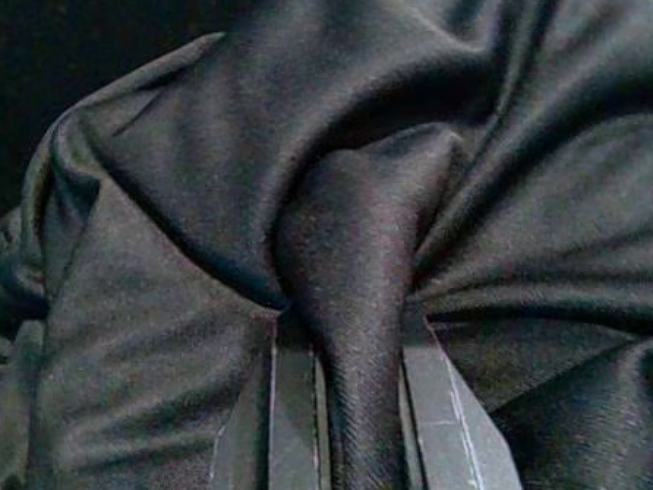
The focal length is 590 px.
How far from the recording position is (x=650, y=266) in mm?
107

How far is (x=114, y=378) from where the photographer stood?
10.6 cm

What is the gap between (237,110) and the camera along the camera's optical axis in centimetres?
11.1

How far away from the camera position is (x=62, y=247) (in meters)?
0.139

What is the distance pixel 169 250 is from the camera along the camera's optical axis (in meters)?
0.112

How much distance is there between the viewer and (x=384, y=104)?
4.18 inches

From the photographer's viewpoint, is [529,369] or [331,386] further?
[529,369]

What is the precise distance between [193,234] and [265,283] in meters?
0.018

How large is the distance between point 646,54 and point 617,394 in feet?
0.214

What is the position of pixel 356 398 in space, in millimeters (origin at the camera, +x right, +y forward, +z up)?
(4, 74, -19)

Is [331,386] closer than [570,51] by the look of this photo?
Yes

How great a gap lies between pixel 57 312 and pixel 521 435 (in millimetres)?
85

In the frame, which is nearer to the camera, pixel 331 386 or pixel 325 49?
pixel 331 386

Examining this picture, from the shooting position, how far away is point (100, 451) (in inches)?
3.94

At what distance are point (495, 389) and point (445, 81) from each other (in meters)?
0.055

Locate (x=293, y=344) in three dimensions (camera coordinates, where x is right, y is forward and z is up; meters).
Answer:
(-0.005, 0.087, -0.015)

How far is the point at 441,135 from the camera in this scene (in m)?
0.110

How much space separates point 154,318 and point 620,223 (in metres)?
0.087

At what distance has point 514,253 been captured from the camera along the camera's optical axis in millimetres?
110

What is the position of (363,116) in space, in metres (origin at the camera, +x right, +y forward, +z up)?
(0.007, 0.105, 0.023)

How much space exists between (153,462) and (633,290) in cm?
8.8
